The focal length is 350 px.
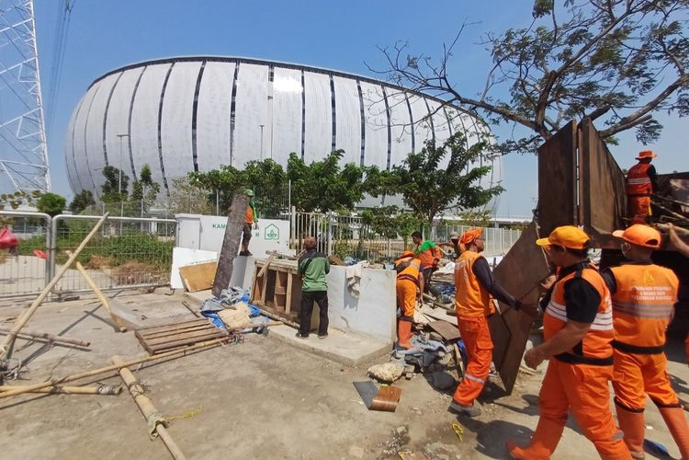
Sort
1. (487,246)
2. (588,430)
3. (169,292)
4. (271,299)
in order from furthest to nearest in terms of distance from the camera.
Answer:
(487,246), (169,292), (271,299), (588,430)

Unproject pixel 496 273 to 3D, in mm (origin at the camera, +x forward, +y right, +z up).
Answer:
(3830, 1654, -475)

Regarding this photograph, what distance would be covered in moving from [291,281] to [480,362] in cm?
335

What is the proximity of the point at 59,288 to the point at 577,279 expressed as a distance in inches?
377

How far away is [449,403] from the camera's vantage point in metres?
3.49

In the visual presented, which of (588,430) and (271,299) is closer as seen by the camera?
(588,430)

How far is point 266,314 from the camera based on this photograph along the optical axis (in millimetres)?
6059

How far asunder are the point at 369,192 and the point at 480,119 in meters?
9.84

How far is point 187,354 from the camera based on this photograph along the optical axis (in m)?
4.53

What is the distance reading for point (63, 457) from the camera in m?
2.57

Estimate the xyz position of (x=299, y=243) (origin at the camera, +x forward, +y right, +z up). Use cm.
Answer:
(899, -114, -34)

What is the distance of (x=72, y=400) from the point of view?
3.36 meters

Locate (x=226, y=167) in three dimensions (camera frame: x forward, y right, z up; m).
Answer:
(23.28, -7.81, 4.10)

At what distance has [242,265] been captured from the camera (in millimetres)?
7801

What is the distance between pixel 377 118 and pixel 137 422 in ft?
145

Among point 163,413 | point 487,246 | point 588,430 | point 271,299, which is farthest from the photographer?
point 487,246

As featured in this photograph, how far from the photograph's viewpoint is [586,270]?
7.02 feet

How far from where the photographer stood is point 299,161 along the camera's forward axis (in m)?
19.1

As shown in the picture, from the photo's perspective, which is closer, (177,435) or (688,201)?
(177,435)

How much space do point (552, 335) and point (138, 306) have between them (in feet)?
23.4

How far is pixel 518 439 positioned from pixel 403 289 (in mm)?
2240

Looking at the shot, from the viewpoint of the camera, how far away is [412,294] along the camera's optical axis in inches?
190

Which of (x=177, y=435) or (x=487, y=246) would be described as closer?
(x=177, y=435)
